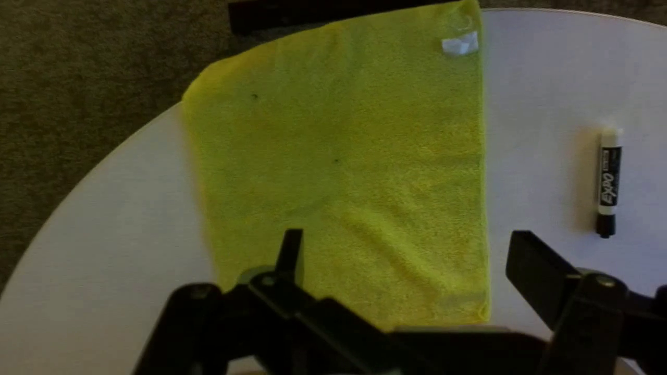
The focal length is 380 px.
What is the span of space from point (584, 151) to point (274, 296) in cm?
42.1

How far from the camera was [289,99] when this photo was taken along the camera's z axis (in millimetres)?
402

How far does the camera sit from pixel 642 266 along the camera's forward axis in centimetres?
44.1

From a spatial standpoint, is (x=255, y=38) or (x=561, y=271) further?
(x=255, y=38)

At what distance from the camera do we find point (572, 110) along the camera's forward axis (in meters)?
0.400

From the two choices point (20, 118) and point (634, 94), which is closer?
point (634, 94)

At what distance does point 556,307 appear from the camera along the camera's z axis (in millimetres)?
127

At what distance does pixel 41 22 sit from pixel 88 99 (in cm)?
23.9

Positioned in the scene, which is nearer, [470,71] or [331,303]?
[331,303]

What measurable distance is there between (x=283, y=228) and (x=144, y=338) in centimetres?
23.1

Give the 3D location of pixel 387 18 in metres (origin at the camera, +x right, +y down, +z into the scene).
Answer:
(0.052, -0.171, 0.382)

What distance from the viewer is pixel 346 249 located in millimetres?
440

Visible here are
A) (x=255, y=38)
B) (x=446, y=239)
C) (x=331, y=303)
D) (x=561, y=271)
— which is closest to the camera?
(x=331, y=303)

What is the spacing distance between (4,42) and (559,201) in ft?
4.768

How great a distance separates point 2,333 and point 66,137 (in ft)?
2.833

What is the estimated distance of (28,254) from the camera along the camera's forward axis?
0.453 metres

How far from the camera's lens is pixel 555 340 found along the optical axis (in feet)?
0.273

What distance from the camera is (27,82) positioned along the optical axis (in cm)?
113.1

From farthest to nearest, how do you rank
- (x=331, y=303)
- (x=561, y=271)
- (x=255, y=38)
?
(x=255, y=38) → (x=561, y=271) → (x=331, y=303)

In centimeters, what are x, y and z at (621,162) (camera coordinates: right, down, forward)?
(30.8, -3.0, 41.2)

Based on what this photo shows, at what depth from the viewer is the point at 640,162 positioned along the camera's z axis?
41.2 cm

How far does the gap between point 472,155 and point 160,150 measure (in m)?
0.338

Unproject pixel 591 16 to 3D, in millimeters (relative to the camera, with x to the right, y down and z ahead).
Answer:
(254, -172, 380)
